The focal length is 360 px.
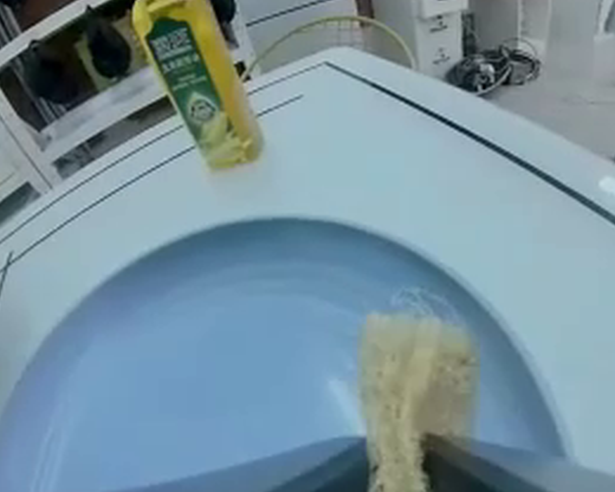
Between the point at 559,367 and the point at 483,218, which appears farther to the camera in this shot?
the point at 483,218

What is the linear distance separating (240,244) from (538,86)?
224.8 cm

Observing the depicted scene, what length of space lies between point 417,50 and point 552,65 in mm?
1013

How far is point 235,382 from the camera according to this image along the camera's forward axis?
0.161m

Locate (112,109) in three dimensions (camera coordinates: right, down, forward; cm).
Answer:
(-80.7, -54.1, 139.7)

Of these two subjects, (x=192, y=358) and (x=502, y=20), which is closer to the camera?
(x=192, y=358)

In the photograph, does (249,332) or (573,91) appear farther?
(573,91)

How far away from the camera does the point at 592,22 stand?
184.0 centimetres

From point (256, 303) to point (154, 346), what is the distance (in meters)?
0.062

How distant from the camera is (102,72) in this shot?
1.269 m

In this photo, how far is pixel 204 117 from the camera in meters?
0.273

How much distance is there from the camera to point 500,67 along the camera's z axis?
1.706 meters

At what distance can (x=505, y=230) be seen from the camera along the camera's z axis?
170 millimetres

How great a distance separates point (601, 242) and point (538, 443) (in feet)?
0.400

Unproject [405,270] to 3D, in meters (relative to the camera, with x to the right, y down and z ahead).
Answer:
(0.039, 0.010, 0.138)

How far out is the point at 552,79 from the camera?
1.726 metres

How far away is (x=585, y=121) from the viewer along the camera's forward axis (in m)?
1.379

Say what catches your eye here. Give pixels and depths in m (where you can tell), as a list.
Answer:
- thin yellow sponge [412, 441]
- yellow bottle [195, 79]: 0.252 m
- pale blue plate [230, 360]: 0.169 m
